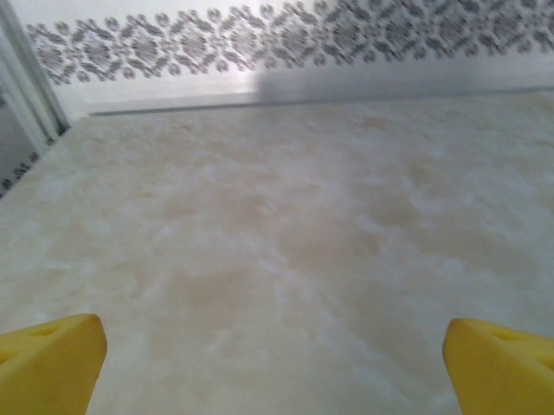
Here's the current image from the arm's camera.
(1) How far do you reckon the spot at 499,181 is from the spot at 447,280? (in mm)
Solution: about 124 millimetres
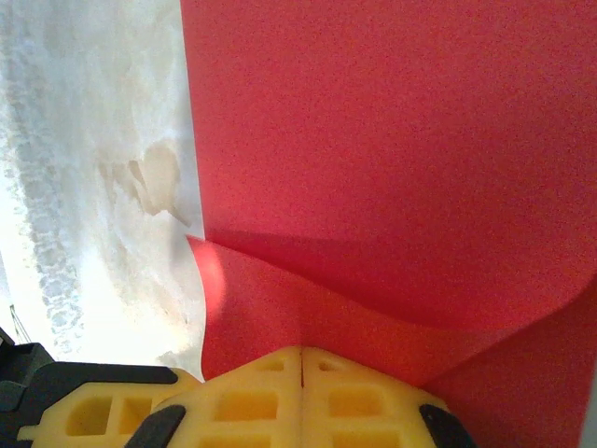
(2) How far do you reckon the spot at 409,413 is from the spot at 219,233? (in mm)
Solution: about 70 millimetres
